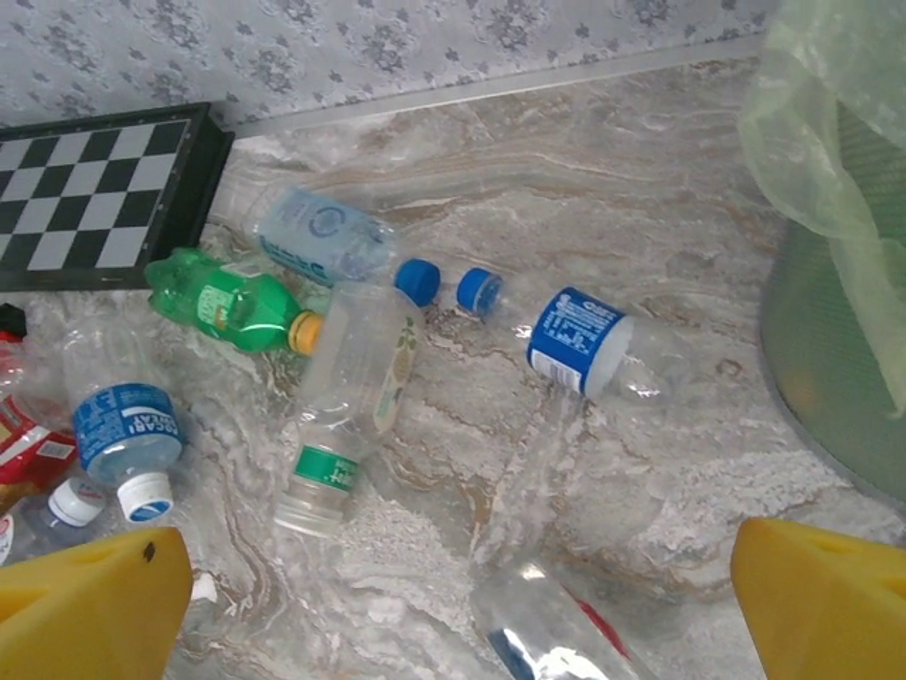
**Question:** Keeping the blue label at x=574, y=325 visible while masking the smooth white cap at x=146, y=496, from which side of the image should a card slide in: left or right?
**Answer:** Left

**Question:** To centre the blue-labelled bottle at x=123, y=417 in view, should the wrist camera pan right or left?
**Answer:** Left

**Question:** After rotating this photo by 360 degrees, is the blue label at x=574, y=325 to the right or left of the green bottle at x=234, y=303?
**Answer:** Right

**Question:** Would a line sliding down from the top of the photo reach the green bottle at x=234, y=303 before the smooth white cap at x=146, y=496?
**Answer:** Yes

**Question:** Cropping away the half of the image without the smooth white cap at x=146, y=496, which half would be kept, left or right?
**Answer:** Left

